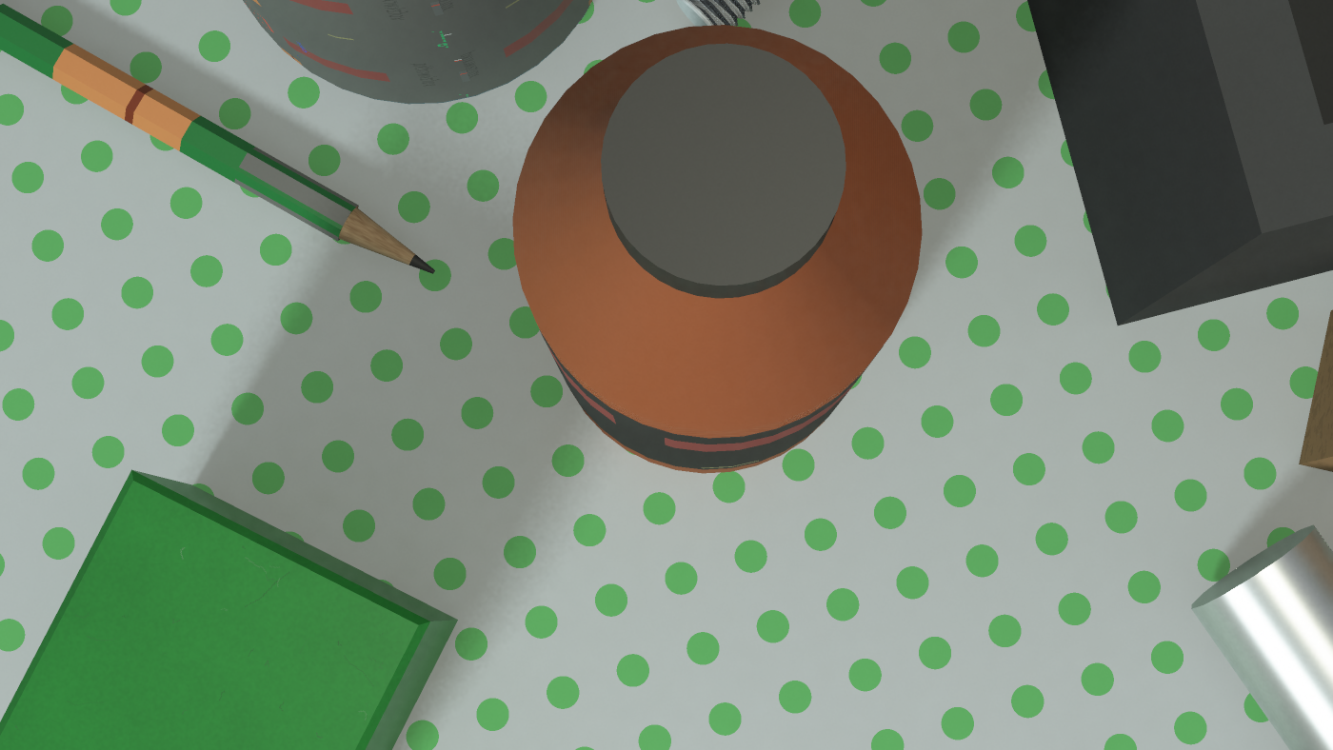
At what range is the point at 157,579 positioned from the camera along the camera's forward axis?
16.67 inches

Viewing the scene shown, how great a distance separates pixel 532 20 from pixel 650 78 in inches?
5.46

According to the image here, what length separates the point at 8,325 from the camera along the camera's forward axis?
1.586ft

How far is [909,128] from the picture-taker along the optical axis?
1.595ft

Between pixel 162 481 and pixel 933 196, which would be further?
pixel 933 196

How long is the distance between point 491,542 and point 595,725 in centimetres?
3.9

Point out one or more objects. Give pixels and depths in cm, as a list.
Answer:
- bottle [715,243]: 31.3 cm

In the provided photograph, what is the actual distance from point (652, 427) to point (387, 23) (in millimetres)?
86

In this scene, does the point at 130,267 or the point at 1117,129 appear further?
the point at 130,267

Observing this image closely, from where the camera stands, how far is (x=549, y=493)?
48.0 centimetres

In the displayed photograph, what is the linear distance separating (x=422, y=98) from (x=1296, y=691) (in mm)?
191

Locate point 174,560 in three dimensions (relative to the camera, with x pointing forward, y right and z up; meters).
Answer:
(0.424, -0.081, -0.031)

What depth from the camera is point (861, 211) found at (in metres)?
0.34

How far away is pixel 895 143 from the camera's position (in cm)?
36.3

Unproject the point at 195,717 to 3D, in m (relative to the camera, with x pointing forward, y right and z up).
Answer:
(0.421, -0.077, -0.056)

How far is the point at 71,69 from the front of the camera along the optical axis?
0.48 meters

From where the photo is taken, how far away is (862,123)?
1.165 ft

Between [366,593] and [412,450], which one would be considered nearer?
[366,593]
